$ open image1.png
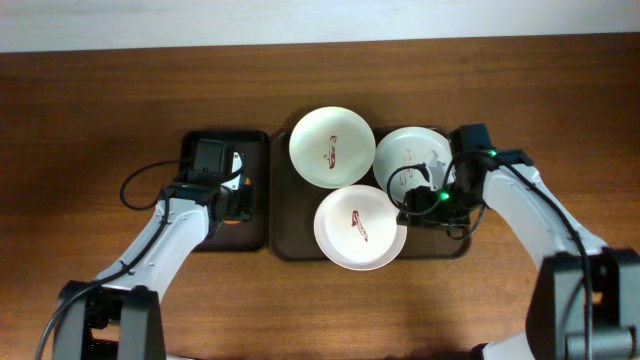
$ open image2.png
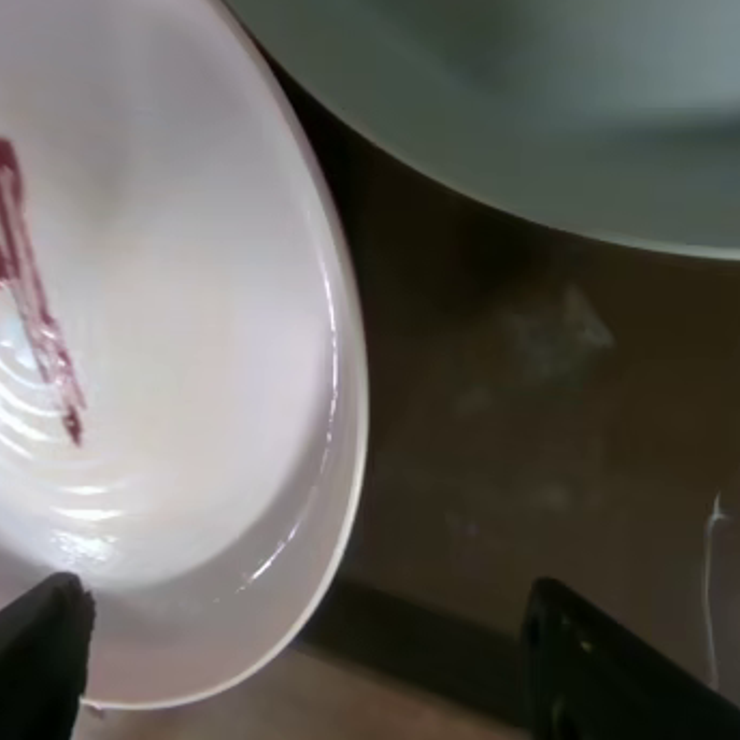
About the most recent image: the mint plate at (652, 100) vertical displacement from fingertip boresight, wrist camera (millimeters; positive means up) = 62
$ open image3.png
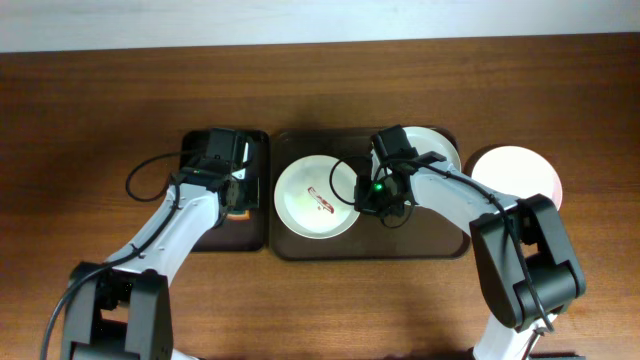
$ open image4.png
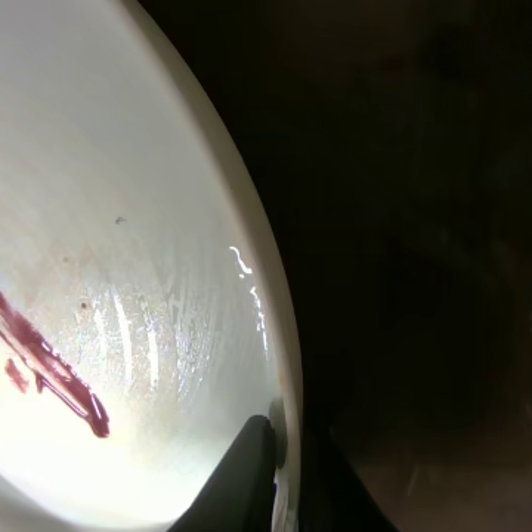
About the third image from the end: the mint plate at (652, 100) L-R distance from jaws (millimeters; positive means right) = 55
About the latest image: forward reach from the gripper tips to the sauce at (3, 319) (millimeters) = 40
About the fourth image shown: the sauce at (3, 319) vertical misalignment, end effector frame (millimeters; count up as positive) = 3
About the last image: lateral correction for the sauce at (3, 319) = left
